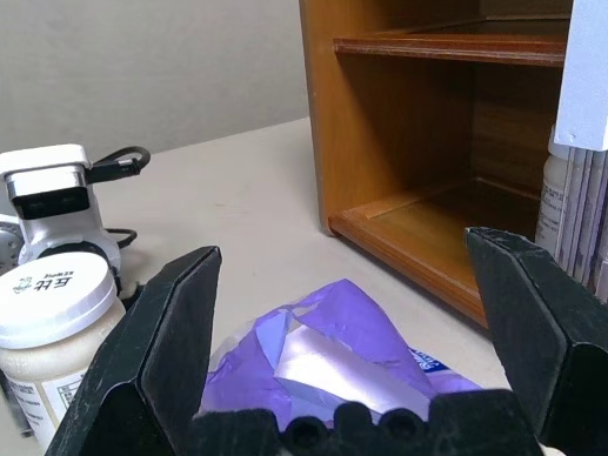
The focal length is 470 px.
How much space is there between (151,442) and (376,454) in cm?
3.5

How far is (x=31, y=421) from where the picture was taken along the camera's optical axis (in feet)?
0.65

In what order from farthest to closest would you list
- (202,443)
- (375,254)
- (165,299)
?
(375,254) → (165,299) → (202,443)

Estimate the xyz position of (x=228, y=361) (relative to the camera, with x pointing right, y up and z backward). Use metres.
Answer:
(-0.030, -0.054, -0.187)

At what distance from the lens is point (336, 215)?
390 millimetres

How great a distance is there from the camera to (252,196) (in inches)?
19.96

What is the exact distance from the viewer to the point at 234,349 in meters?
0.19

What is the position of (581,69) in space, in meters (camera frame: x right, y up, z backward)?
(0.100, 0.057, -0.169)

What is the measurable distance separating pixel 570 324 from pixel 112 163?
0.27 metres

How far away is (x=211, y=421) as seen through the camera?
0.06 metres

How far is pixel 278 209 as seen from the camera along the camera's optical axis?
1.544ft

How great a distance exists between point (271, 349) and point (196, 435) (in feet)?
0.39

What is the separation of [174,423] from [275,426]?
0.072 ft

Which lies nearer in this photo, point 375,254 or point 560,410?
point 560,410

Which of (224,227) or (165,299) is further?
(224,227)

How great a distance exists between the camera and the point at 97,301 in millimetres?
188

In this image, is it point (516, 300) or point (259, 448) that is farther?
point (516, 300)

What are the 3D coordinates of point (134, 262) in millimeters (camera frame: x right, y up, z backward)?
(-136, -28, -369)

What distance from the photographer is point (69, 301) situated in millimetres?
181

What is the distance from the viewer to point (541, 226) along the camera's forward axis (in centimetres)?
23.7

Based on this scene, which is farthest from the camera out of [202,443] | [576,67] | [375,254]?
[375,254]

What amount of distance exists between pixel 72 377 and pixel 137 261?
0.19 metres

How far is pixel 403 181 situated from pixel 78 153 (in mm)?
272
